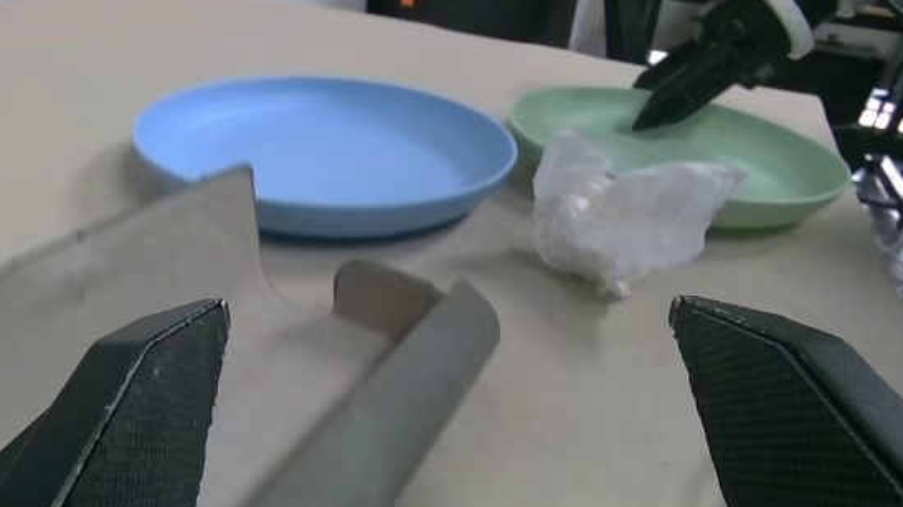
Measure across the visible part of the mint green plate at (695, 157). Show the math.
True span ≈ 18.7 cm
Opposite edges: (523, 100), (828, 202)
Span in pixels = √((828 − 523)² + (202 − 100)²) = 322 px
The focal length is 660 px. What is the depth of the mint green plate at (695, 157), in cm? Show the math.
Distance from the camera = focal length × true span / span in pixels = 660 × 18.7 / 322 = 38.3 cm
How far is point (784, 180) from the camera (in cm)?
39.2
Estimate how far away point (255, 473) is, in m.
0.170
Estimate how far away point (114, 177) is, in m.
0.327
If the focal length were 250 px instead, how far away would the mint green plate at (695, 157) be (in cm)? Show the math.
Distance from the camera = focal length × true span / span in pixels = 250 × 18.7 / 322 = 14.5 cm
